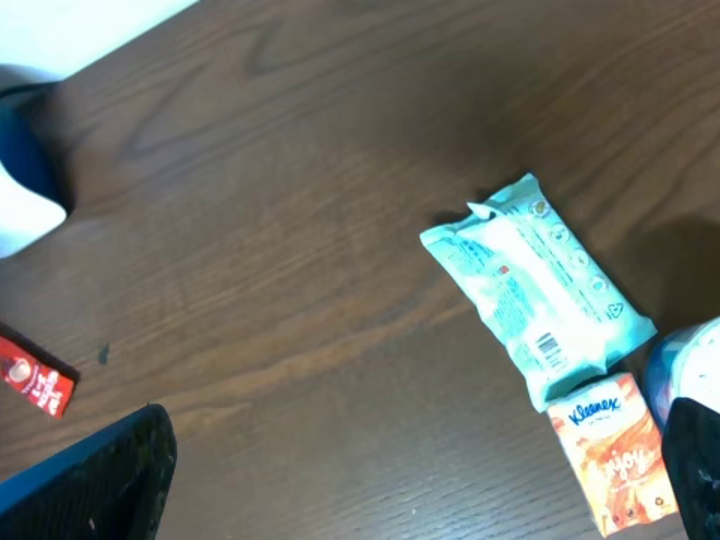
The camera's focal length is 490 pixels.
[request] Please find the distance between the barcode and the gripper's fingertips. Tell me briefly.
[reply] roughly 21.7 cm
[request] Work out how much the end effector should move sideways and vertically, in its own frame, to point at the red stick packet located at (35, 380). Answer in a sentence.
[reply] To center the red stick packet located at (35, 380) on the tool axis, the gripper moves 30.8 cm to the left and 17.7 cm down.
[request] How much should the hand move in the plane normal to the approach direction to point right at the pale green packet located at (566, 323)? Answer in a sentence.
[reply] The in-plane displacement from the gripper axis to the pale green packet located at (566, 323) amounts to 9.3 cm to the right and 8.0 cm down.
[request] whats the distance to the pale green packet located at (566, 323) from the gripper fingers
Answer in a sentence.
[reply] That's about 21.8 cm.
